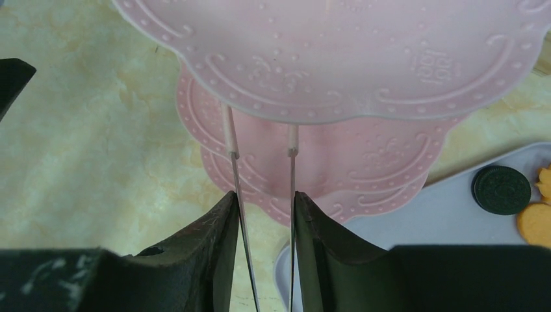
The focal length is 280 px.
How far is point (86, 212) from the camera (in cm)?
31.6
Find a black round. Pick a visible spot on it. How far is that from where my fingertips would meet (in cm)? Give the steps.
Where the fingertips would meet: pixel (268, 196), depth ~ 14.9 cm
Black round: pixel (501, 188), depth ~ 25.8 cm
Ahead = object depth - fingertip depth = 25.8 - 14.9 = 10.9 cm
Right of the fingertips ~ 21.5 cm
Down from the fingertips ~ 0.8 cm
Straight-line distance = sqrt(ahead**2 + right**2 + down**2) = sqrt(10.9**2 + 21.5**2 + 0.8**2) = 24.1 cm
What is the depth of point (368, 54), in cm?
8.4
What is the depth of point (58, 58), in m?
0.332
